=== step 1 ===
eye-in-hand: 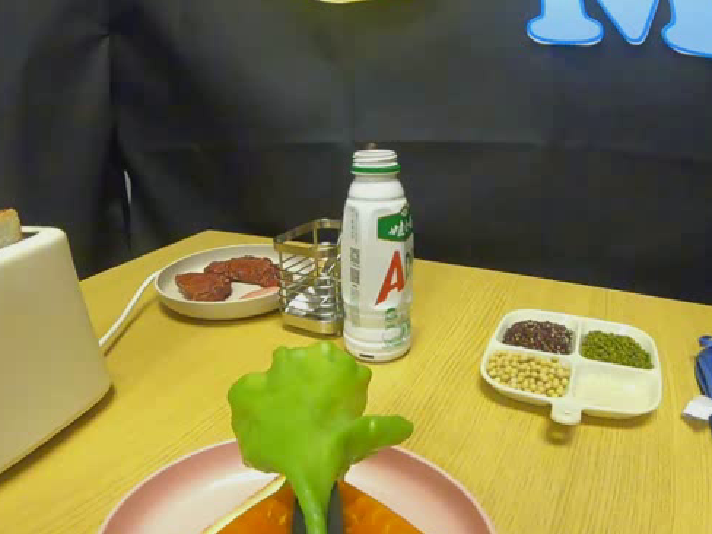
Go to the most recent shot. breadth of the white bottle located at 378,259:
5.9 centimeters
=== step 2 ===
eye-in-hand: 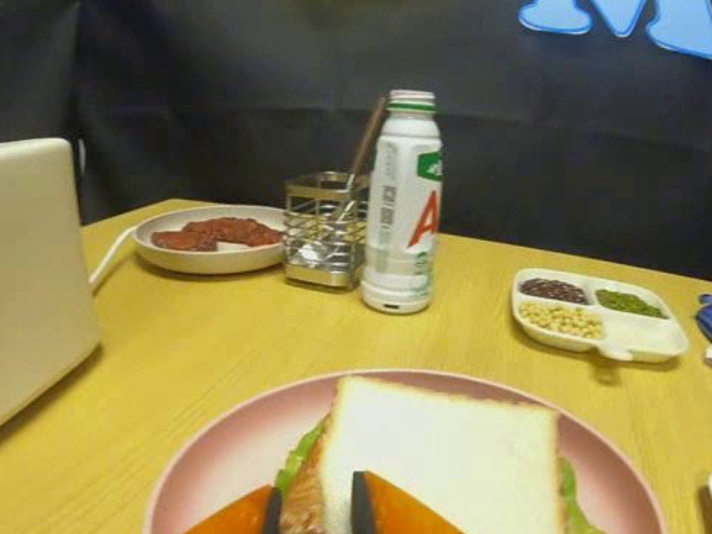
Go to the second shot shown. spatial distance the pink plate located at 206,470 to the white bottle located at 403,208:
26.0 centimeters
